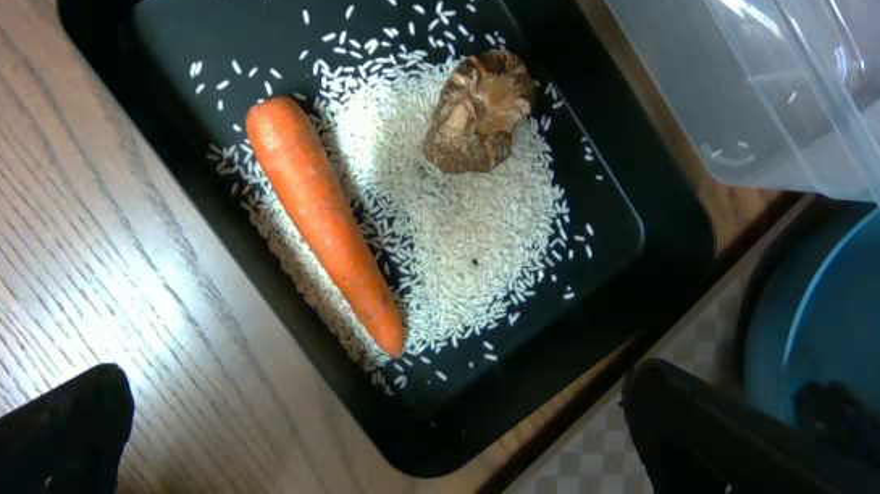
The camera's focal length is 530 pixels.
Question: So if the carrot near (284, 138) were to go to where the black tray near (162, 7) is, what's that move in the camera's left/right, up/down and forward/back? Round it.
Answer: left: 6 centimeters; up: 6 centimeters; forward: 2 centimeters

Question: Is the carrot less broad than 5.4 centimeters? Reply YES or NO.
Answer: YES

